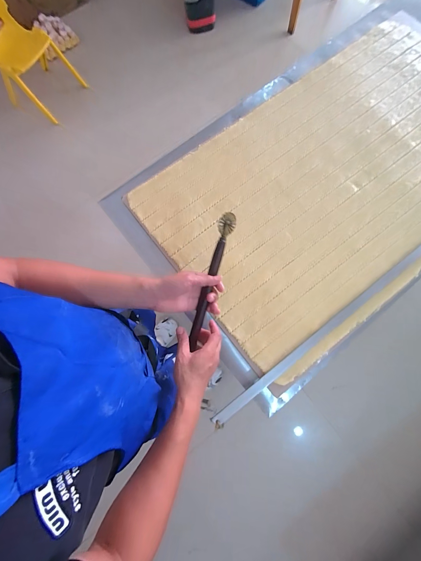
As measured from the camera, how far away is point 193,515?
165.4cm

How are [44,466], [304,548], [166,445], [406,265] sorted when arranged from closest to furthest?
[44,466] < [166,445] < [406,265] < [304,548]

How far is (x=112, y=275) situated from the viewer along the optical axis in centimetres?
47.4

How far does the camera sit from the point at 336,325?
651 millimetres

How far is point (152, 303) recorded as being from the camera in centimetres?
47.9

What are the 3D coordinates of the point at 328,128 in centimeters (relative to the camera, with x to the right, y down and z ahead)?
(37.2, -48.1, 80.3)

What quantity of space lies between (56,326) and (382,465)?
1.88 meters

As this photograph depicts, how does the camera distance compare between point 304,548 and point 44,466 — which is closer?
point 44,466

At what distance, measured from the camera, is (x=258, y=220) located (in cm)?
73.7

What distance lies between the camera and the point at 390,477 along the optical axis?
1.37m

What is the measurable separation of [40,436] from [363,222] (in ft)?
2.69

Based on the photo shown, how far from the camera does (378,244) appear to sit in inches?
27.50

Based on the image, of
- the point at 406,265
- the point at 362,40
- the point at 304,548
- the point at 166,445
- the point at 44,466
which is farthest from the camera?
the point at 304,548

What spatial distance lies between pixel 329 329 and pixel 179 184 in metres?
0.60

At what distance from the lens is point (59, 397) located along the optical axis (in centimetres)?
24.2

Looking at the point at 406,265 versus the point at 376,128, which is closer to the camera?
the point at 406,265

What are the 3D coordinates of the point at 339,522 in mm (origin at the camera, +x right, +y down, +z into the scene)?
(688, 1290, 1359)

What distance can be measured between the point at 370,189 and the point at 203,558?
6.648 feet

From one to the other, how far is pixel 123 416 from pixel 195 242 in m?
0.49

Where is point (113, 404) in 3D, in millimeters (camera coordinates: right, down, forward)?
(-120, 153, 314)

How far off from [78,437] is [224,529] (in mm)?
1902

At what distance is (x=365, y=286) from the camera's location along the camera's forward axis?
67.3cm

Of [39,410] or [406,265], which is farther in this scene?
[406,265]
